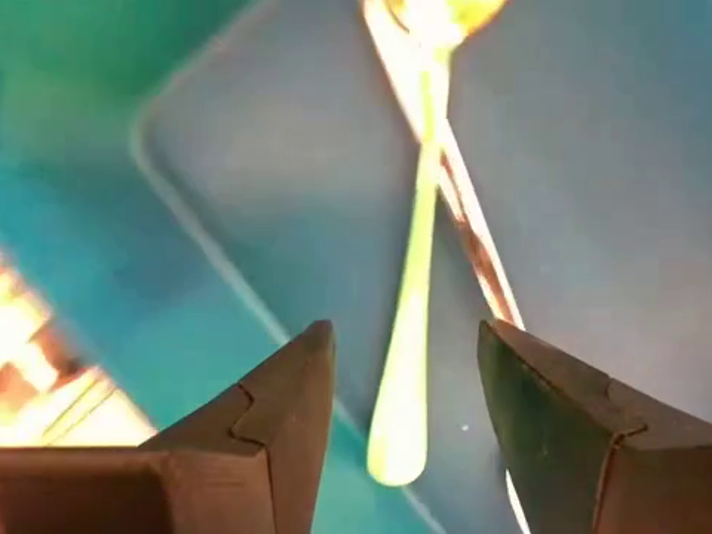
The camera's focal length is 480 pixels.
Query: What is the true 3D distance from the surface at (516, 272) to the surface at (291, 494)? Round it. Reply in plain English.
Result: Straight-line distance, the surface at (516, 272) to the surface at (291, 494): 11 centimeters.
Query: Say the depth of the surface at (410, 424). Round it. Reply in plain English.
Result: The surface at (410, 424) sits 16 centimeters from the camera.
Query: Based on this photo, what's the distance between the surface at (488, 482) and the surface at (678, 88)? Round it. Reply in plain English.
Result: The surface at (488, 482) and the surface at (678, 88) sit about 14 centimeters from each other.
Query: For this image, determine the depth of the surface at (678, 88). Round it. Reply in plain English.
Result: In this image, the depth of the surface at (678, 88) is roughly 14 centimeters.
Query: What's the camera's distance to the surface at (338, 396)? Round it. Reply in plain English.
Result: In camera coordinates, the surface at (338, 396) has a depth of 17 centimeters.
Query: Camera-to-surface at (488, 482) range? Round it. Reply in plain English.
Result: The depth of the surface at (488, 482) is 16 centimeters.
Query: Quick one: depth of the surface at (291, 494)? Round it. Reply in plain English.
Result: The distance from the camera to the surface at (291, 494) comes out to 7 centimeters.
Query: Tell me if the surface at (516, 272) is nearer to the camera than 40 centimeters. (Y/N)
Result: Y
